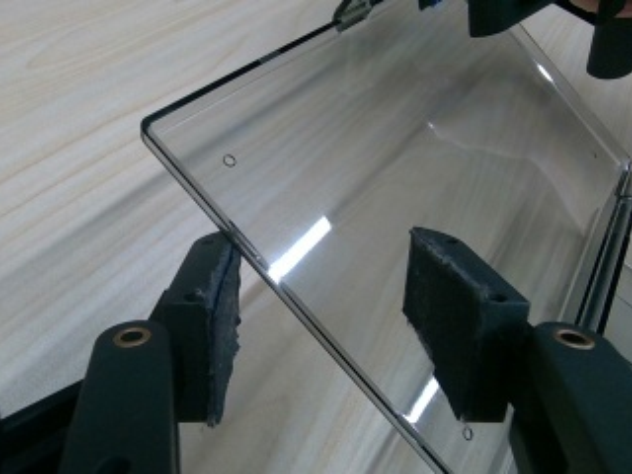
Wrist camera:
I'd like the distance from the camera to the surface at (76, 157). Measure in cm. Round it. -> 17 centimetres
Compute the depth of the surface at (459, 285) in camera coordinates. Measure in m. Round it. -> 0.08 metres
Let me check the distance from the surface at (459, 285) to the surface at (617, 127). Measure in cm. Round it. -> 32 centimetres
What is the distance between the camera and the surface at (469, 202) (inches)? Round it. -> 9 inches
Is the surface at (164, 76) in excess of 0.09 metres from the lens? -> Yes
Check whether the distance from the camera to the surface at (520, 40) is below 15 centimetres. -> No
